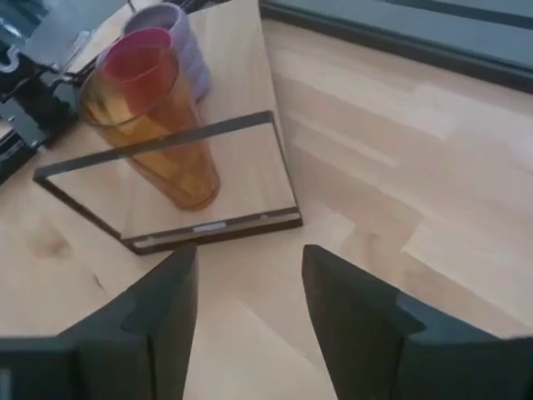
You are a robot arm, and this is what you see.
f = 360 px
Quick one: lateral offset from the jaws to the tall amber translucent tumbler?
5.2 centimetres left, approximately.
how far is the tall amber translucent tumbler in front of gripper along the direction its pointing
About 22.3 centimetres, forward only.
